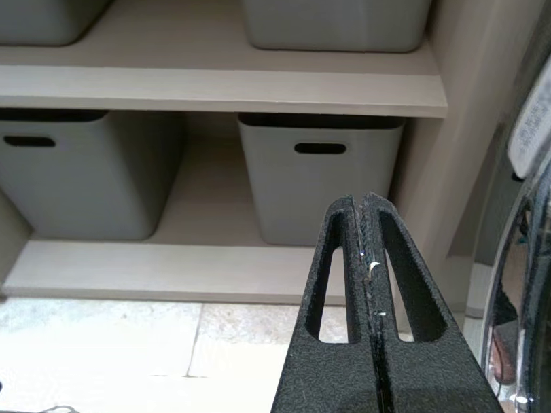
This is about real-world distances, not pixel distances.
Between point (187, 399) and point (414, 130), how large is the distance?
552 mm

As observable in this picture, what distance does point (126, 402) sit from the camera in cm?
72.7

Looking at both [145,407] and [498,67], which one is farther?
[145,407]

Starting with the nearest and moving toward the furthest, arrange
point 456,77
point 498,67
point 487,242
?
1. point 487,242
2. point 498,67
3. point 456,77

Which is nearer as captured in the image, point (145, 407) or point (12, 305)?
point (145, 407)

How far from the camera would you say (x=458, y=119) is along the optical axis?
457mm

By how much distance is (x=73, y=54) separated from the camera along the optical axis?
59.8 centimetres

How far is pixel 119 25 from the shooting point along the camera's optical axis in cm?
64.8

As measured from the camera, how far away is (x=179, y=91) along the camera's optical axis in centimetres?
53.7

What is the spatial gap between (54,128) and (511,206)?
0.636 m

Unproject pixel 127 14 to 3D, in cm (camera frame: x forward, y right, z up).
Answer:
(67.0, -20.9, 27.4)

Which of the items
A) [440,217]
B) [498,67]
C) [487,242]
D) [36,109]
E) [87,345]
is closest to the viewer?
[487,242]

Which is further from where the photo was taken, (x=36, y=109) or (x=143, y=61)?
(x=36, y=109)

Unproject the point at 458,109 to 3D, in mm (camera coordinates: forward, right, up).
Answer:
(453, 193, 102)

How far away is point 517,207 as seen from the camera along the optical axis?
29.2 centimetres

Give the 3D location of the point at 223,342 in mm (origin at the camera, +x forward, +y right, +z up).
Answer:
(783, -89, -237)

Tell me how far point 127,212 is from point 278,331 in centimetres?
34.5

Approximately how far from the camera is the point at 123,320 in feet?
2.710

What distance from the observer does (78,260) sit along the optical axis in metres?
0.880

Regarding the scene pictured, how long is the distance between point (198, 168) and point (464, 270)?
717 millimetres

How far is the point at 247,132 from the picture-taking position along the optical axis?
0.661m

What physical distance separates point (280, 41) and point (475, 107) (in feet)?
0.870

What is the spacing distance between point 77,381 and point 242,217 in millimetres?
407
